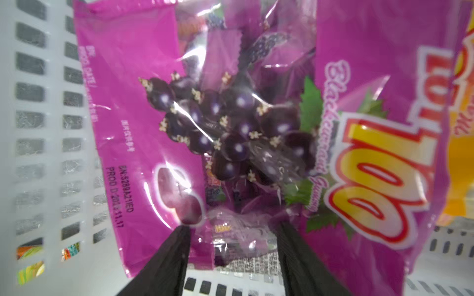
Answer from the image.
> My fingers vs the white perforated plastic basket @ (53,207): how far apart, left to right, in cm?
Left 8.6 cm.
